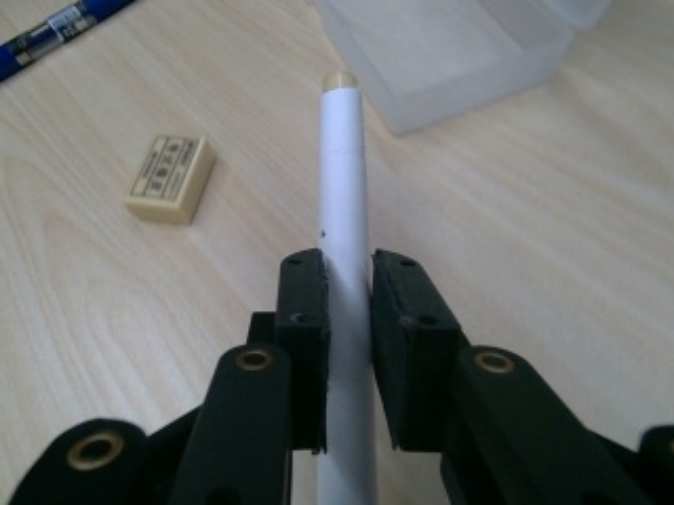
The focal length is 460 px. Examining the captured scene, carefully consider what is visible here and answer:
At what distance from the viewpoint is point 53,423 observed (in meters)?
0.133

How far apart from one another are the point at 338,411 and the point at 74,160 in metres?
0.162

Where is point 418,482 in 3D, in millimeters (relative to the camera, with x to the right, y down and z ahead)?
(20, 58, 116)

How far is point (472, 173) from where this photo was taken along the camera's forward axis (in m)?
0.166

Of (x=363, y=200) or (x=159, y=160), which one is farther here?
(x=159, y=160)

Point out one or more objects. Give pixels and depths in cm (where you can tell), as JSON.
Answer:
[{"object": "counter", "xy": [592, 243], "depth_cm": 15.0}, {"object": "slim white pen", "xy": [342, 190], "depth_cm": 9.5}, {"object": "clear plastic case", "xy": [456, 53]}]

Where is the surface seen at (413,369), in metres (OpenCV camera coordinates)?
(0.011, 0.018, 0.070)

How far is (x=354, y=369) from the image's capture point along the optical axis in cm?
8.7

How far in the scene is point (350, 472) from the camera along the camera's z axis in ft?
0.269

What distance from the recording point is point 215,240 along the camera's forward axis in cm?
16.1

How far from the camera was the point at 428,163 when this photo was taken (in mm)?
169

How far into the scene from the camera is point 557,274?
145mm

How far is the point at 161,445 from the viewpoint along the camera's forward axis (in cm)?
6.0

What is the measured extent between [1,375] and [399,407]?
0.139 metres

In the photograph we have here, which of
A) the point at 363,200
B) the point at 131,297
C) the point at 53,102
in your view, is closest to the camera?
the point at 363,200

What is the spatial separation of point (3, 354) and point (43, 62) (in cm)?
15.0

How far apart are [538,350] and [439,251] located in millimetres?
41

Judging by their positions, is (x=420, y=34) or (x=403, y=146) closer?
(x=403, y=146)
